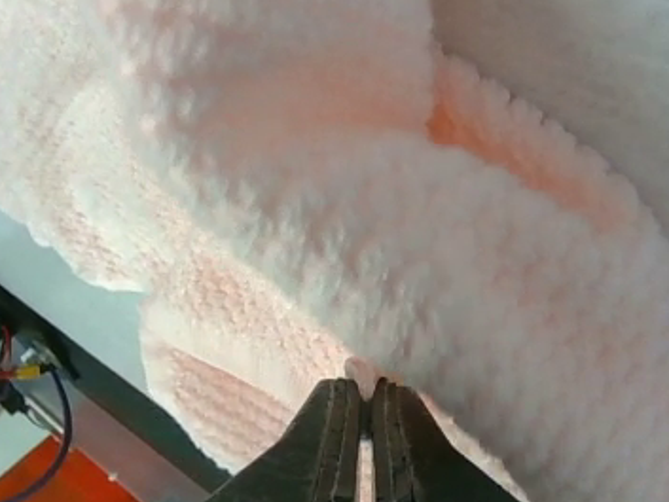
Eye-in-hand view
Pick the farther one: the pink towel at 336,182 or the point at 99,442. point at 99,442
